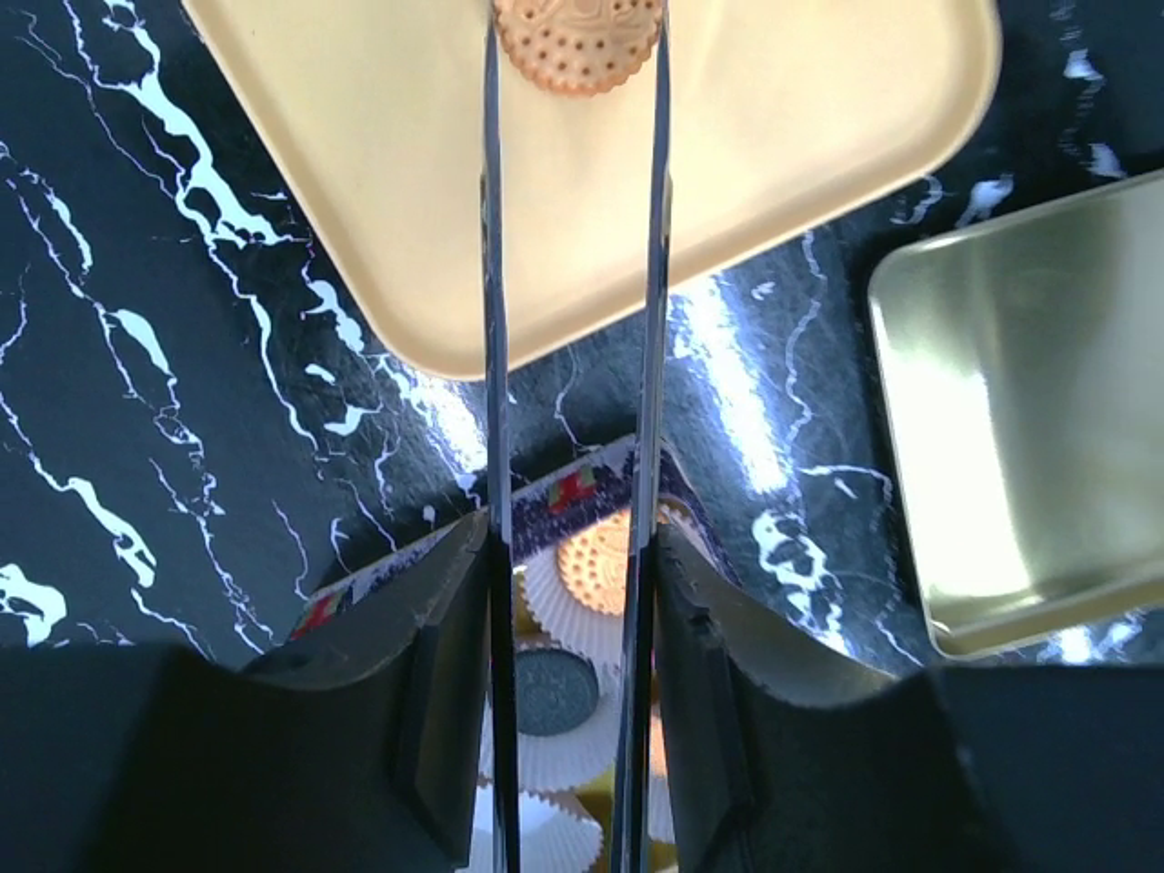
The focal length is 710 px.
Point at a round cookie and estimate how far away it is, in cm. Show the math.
Position in the image: (575, 40)
Endpoints: (502, 49), (653, 49)
Size in the image = 653 − 502 = 151 px
True size ≈ 4.6 cm
Depth = focal length × true size ÷ size in the image = 710 × 4.6 ÷ 151 = 21.6 cm
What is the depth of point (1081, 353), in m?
0.269
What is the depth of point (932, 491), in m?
0.286
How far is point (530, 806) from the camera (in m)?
0.292
